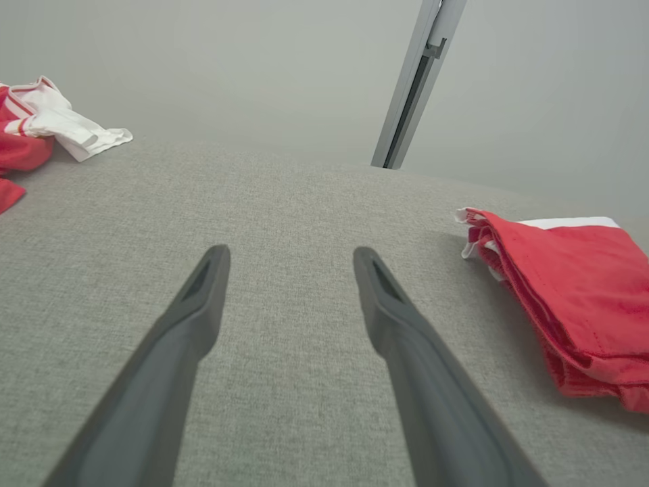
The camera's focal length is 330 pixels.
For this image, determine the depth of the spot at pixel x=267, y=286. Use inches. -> About 8.3 in
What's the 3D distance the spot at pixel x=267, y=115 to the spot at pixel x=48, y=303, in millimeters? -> About 561 mm
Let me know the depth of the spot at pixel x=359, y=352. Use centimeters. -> About 18.8 cm
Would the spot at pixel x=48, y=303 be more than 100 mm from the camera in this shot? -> Yes
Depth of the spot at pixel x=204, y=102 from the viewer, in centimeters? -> About 62.4 cm
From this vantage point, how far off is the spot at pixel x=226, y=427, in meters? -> About 0.145 m
